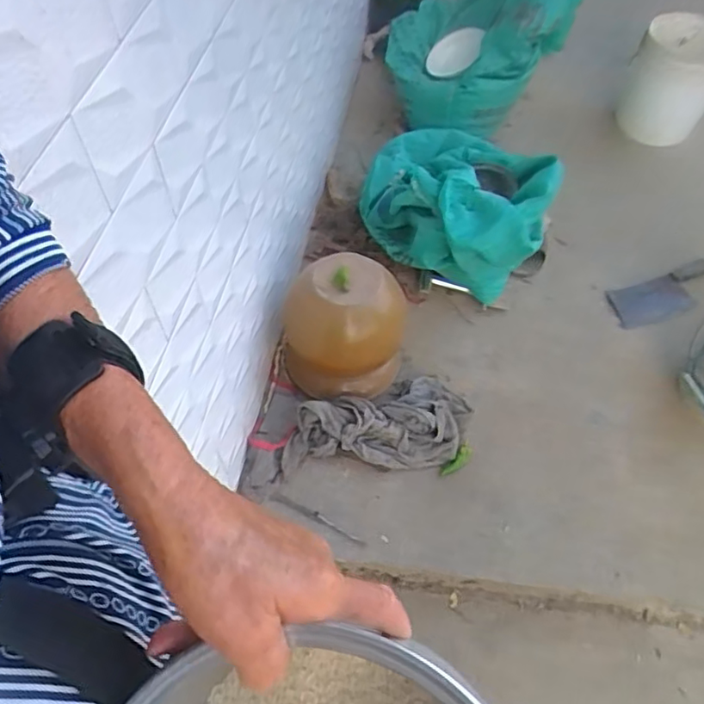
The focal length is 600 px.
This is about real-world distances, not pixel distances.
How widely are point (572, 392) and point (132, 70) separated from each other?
99.1 cm

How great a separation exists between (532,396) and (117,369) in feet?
3.455

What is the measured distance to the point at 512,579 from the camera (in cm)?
107.8

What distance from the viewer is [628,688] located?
1017 mm

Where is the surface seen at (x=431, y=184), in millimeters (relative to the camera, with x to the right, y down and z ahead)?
(153, -322, 1153)

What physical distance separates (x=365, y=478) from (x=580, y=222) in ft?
2.557

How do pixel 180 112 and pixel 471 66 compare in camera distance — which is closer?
pixel 180 112

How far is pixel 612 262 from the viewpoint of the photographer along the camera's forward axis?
1.385 meters

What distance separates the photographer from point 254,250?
0.991 metres

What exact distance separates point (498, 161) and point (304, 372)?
0.630 metres

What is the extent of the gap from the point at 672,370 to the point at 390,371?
0.572 m

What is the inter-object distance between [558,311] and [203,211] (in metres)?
0.879

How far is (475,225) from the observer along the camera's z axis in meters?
1.130

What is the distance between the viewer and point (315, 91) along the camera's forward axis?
4.017 feet

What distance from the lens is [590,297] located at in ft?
4.439

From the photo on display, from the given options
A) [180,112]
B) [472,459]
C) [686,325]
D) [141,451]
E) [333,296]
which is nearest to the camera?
[141,451]

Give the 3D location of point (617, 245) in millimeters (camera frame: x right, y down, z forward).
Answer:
(617, -247, 1391)

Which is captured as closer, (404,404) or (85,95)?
(85,95)

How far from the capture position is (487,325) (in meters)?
1.309

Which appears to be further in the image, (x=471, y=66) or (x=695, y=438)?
(x=471, y=66)

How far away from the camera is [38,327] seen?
27.1 cm

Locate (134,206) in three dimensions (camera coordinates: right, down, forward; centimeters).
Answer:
(-20.6, -13.7, 56.6)

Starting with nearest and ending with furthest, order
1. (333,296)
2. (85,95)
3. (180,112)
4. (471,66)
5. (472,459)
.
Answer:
(85,95) → (180,112) → (333,296) → (472,459) → (471,66)
